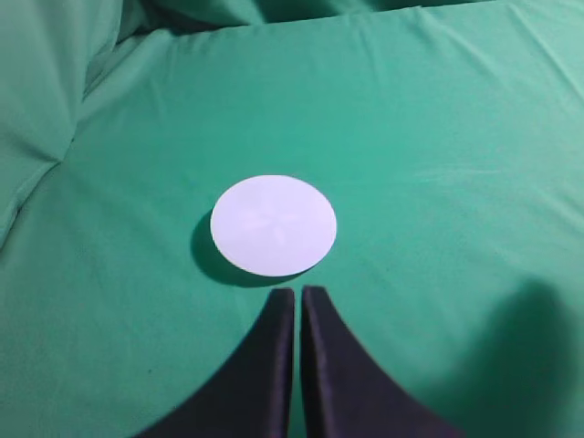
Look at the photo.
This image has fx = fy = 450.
What would you say the width of the pale round plate is (mm)?
around 118 mm
How far off is the pale round plate from whoever took this picture (mm)?
around 422 mm
